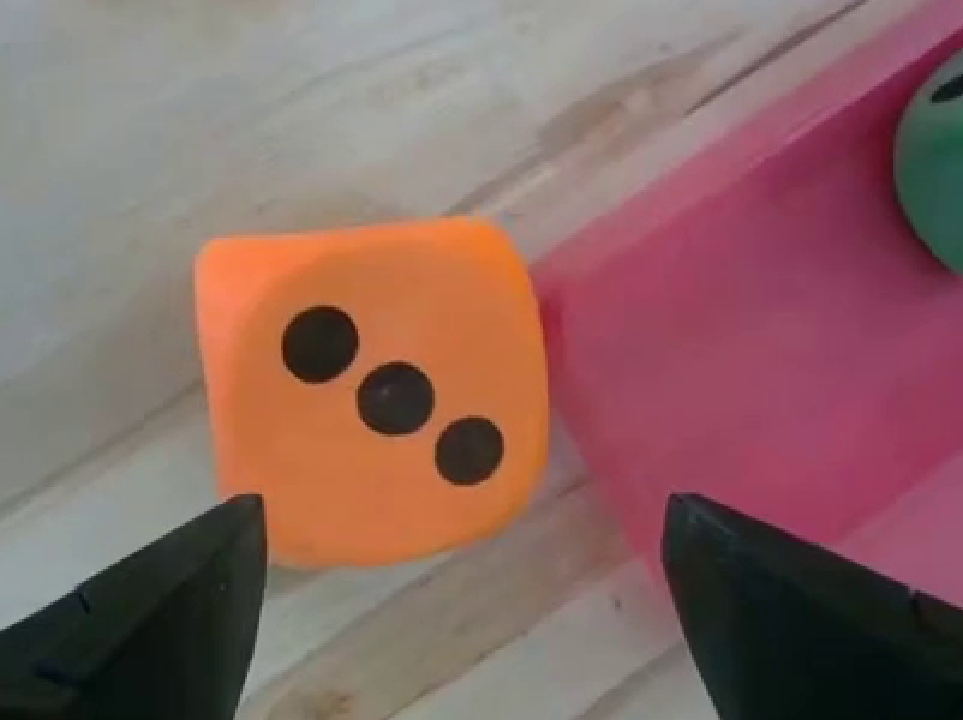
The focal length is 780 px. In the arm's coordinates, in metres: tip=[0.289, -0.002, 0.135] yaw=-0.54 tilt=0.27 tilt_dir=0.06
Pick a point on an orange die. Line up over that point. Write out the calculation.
Orange die: at (371, 332)
Where the gripper would land: (376, 411)
Error right in the image ~ -0.001 m
Error up in the image ~ 0.018 m
Image right, in the arm's axes = (cos(yaw), sin(yaw)) = (cos(-0.54), sin(-0.54)) = (0.858, -0.514)
Image up, in the arm's axes = (-sin(yaw), cos(yaw)) = (0.514, 0.858)
Move = error right * image right + error up * image up = -0.001 * (0.858, -0.514) + 0.018 * (0.514, 0.858) = (0.008, 0.016) m
New position = tip + move = (0.289, -0.002) + (0.008, 0.016) = (0.297, 0.014) m
Length of the move = sqrt(0.008**2 + 0.016**2) = 0.018 m
Lined up already (within 0.02 m)? 0.018 < 0.02, so yes
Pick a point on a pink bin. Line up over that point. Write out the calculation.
Pink bin: at (913, 414)
Where the gripper would land: (376, 411)
Error right in the image ~ 0.235 m
Error up in the image ~ -0.032 m
Image right, in the arm's axes = (cos(yaw), sin(yaw)) = (cos(-0.54), sin(-0.54)) = (0.858, -0.514)
Image up, in the arm's axes = (-sin(yaw), cos(yaw)) = (0.514, 0.858)
Move = error right * image right + error up * image up = 0.235 * (0.858, -0.514) + (-0.032) * (0.514, 0.858) = (0.185, -0.148) m
New position = tip + move = (0.289, -0.002) + (0.185, -0.148) = (0.474, -0.150) m
Length of the move = sqrt(0.185**2 + (-0.148)**2) = 0.237 m
Lined up already (within 0.02 m)? 0.237 >= 0.02, so no
